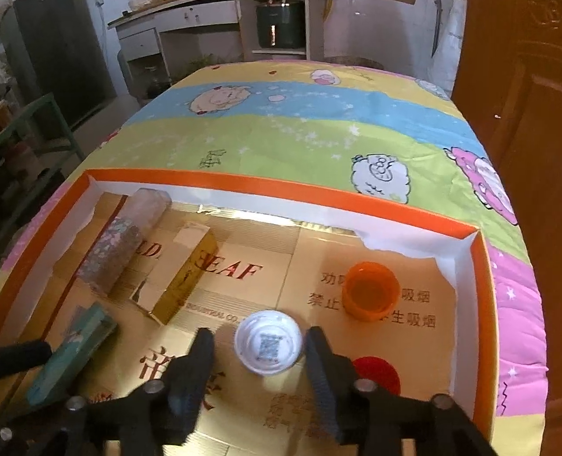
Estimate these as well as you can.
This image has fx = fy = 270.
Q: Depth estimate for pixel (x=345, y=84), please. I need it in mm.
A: 354 millimeters
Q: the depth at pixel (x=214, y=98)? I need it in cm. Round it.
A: 34 centimeters
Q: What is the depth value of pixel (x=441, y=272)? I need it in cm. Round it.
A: 14 centimeters
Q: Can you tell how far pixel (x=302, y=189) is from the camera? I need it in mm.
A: 154 millimeters
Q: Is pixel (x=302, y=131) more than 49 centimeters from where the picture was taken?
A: no
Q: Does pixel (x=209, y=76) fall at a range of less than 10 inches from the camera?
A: no
